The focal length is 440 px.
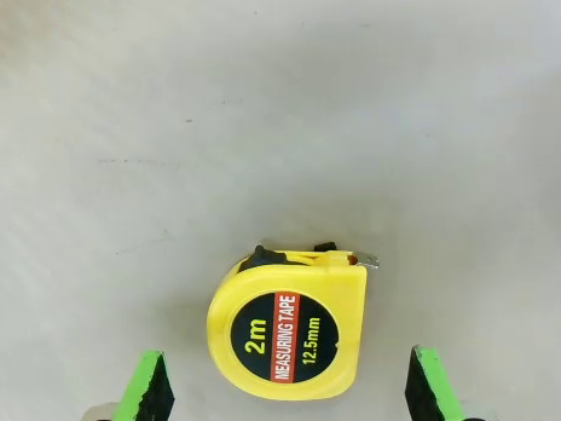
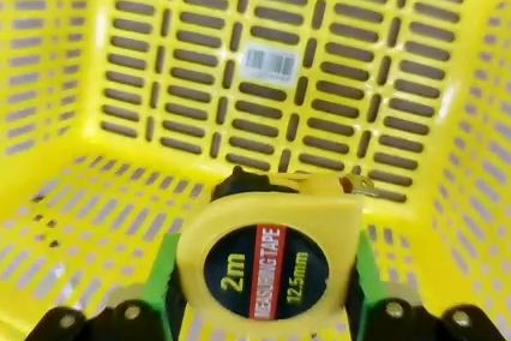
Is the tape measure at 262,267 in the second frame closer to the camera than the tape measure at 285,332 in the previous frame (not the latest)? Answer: Yes
